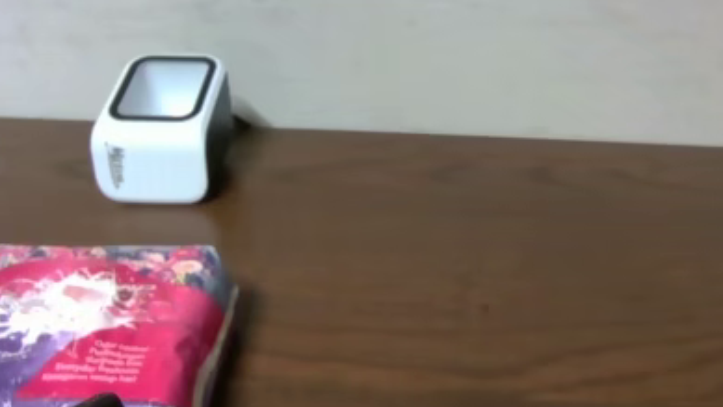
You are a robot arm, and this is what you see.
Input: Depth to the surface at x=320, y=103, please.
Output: about 612mm
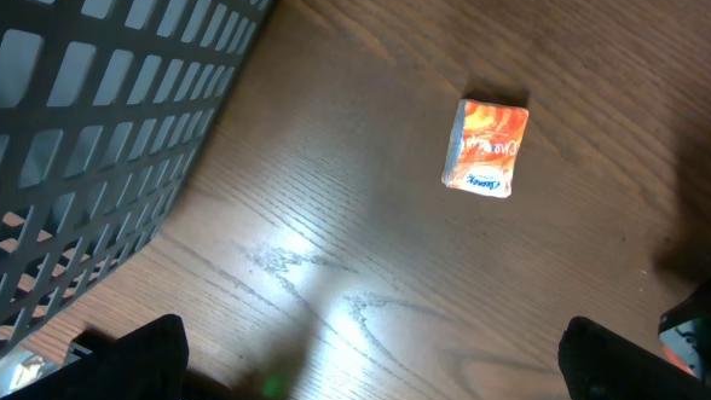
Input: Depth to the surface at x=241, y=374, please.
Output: about 421mm
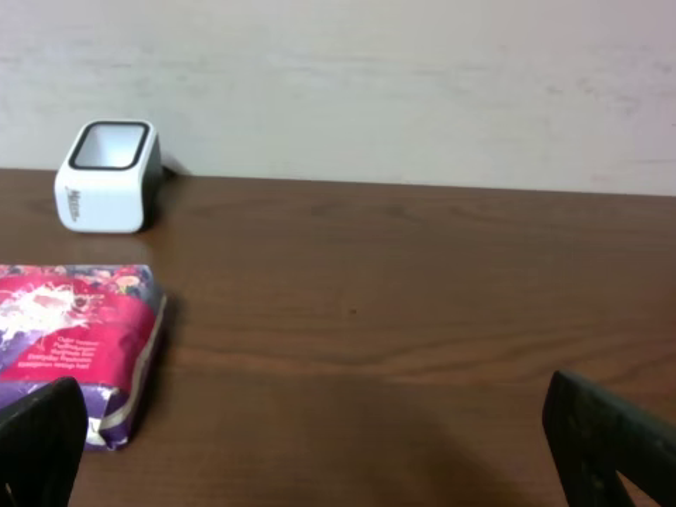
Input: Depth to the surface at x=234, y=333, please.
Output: about 352mm
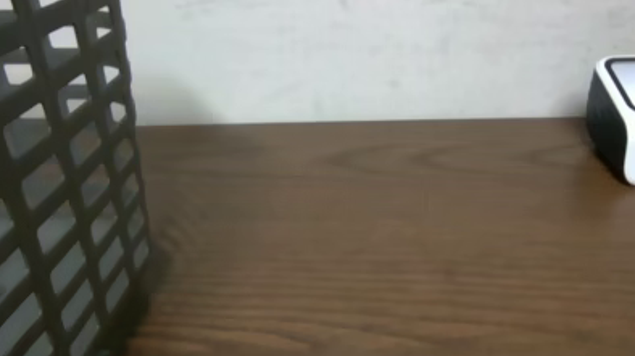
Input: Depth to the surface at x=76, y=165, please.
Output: about 262mm
